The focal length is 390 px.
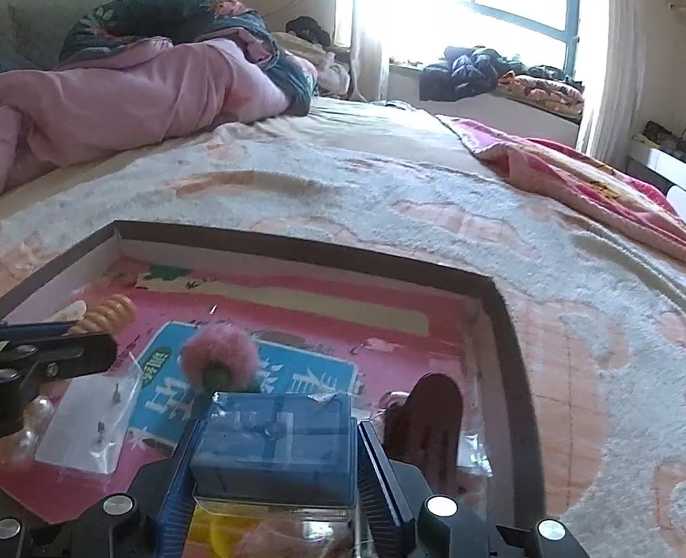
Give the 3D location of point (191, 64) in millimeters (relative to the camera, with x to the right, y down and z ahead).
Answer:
(-288, -458, 671)

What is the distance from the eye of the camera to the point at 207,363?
0.16m

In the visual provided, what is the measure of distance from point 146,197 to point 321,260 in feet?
0.94

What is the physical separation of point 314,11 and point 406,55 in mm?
751

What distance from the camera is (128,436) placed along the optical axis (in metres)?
0.15

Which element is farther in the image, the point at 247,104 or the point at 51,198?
the point at 247,104

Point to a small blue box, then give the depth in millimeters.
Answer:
[277, 442], 90 millimeters

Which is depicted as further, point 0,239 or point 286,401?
point 0,239

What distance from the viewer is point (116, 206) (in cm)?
39.9

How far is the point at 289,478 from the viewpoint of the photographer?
0.08 metres

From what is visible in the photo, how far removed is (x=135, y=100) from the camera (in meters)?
0.59

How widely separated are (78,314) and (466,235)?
0.37m

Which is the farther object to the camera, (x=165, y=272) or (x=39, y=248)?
(x=39, y=248)

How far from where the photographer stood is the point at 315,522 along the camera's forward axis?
0.333 ft

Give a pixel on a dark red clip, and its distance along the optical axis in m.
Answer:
(431, 426), 0.132 m

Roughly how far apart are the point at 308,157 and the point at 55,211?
0.39 meters

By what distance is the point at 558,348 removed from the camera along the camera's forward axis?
0.857 feet

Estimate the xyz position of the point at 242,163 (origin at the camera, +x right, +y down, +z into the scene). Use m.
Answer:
(-0.146, -0.179, 0.559)

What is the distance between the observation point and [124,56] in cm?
57.9
